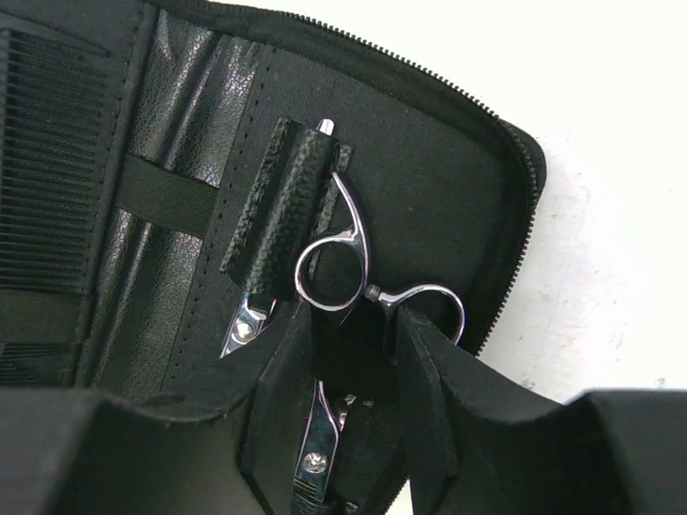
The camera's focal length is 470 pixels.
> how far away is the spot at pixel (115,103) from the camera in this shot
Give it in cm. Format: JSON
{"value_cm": 14.7}
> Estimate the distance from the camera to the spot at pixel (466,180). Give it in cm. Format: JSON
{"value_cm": 13.7}
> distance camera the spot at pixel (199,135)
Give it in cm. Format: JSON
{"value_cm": 14.7}
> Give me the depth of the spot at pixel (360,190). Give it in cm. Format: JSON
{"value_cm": 14.1}
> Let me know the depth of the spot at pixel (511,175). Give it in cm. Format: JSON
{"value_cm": 13.4}
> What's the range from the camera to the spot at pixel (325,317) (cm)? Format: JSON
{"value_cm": 15.1}
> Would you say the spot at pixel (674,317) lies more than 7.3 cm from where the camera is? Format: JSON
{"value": true}
